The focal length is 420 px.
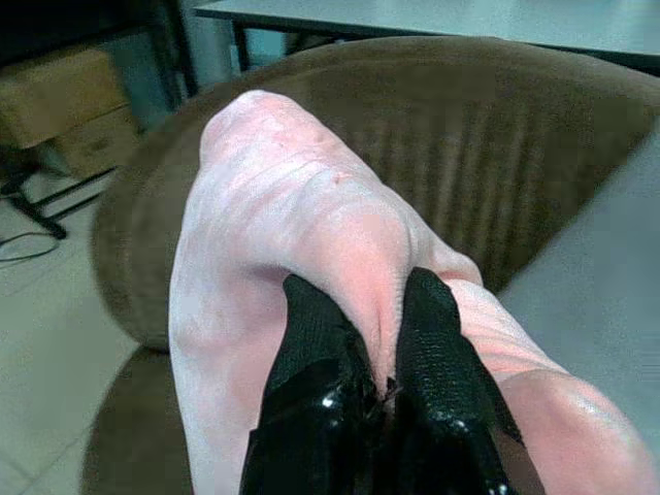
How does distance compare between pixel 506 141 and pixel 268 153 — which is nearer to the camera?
pixel 268 153

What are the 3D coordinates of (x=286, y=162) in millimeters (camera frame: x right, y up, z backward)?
(-16, 28, -146)

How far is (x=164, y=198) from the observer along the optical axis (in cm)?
52.7

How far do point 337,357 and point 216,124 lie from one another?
0.169 metres

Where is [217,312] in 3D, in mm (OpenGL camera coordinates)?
(-35, -21, -128)

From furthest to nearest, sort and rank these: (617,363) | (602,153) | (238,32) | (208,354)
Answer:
(238,32) > (602,153) > (617,363) > (208,354)

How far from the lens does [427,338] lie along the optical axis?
0.064 metres

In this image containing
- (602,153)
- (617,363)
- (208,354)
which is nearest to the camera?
(208,354)

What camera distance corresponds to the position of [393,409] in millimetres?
64

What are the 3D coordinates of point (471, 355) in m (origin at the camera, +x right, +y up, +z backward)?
(0.021, -0.017, -0.064)

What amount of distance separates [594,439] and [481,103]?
54.4cm

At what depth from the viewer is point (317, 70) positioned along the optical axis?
595 millimetres

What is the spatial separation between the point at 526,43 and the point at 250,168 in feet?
1.913

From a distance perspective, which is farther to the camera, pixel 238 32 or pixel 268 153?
pixel 238 32

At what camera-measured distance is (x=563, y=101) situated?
51.5cm

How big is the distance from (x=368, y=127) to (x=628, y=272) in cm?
35.5

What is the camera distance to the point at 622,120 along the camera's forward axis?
48.8 cm

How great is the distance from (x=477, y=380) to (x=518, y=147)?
1.754 feet

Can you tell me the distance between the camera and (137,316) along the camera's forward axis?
0.546 meters

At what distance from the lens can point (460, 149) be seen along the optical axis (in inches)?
21.84

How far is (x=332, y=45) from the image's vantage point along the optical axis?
630 mm

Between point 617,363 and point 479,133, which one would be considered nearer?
point 617,363

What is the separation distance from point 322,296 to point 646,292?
1.180 feet
